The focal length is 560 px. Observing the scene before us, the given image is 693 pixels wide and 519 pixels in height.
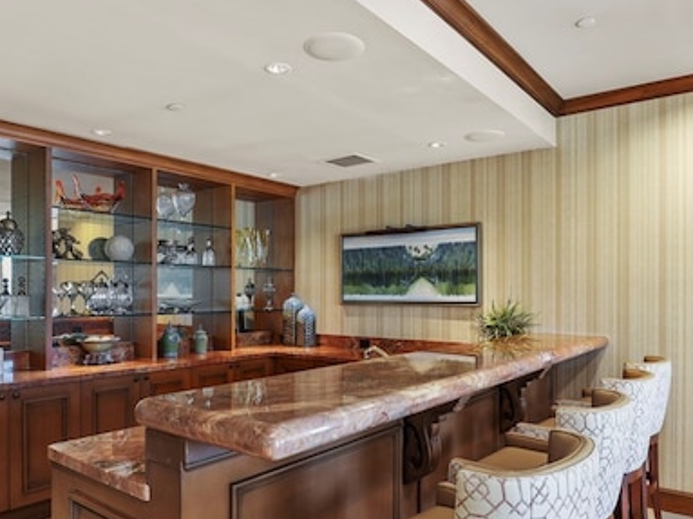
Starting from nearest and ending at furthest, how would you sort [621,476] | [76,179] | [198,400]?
[198,400] → [621,476] → [76,179]

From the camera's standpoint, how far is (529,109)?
358cm

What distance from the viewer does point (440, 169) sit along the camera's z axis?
4680 millimetres

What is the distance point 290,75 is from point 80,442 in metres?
1.88

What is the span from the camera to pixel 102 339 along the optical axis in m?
4.08

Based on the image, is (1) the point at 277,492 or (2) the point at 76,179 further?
(2) the point at 76,179

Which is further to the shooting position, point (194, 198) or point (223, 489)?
point (194, 198)

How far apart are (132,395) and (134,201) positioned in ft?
5.23

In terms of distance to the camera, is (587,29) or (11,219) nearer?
(587,29)

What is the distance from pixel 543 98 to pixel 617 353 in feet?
5.78

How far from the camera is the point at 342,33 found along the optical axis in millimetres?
2328

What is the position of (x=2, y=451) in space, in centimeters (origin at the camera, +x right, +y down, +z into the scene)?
(-201, 113, 323)

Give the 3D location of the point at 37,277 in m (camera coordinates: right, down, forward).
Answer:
(-2.09, 0.13, 3.83)

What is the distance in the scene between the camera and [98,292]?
436cm

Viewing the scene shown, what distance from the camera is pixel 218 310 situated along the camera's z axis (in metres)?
5.12

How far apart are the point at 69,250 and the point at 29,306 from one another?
507 millimetres

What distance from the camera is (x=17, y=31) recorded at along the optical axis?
2390 mm

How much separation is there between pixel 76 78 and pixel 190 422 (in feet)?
7.44

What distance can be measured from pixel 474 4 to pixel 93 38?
5.49 feet

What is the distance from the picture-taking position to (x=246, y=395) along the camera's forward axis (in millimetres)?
1523

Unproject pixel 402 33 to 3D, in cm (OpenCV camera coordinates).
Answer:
(23, -90, 233)

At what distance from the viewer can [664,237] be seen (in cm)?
353

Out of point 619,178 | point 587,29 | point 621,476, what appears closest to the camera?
point 621,476
